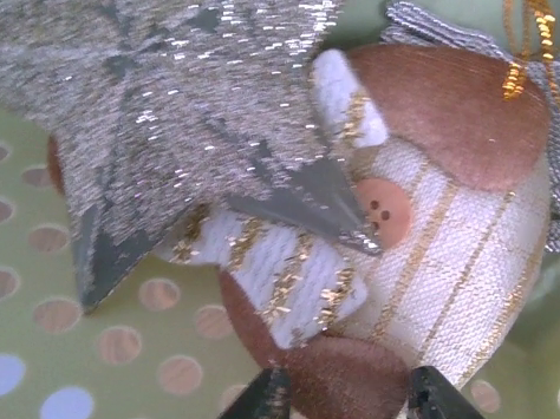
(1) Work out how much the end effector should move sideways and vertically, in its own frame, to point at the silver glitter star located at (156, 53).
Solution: left: 1.3 in, then up: 2.6 in
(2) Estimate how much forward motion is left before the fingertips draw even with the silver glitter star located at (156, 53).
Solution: ~0.5 in
